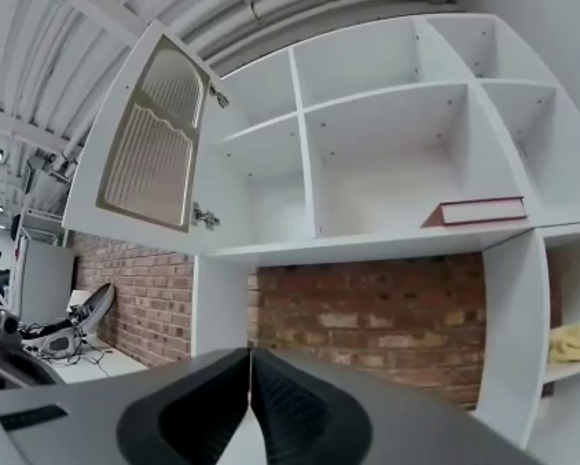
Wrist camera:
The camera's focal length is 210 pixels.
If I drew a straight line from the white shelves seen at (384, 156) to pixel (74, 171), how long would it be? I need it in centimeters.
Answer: approximately 306.9 centimeters
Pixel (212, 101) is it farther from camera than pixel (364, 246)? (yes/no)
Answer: yes
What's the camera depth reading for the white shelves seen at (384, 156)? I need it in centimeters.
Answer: approximately 62.1 centimeters
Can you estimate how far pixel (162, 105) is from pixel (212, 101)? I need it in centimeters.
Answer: approximately 22.5 centimeters
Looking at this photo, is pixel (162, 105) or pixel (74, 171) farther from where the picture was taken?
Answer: pixel (74, 171)
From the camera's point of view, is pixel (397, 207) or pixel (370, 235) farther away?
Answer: pixel (397, 207)
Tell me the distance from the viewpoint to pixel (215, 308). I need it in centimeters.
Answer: approximately 50.0 centimeters
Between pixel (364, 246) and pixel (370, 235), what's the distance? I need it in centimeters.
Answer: approximately 4.3 centimeters
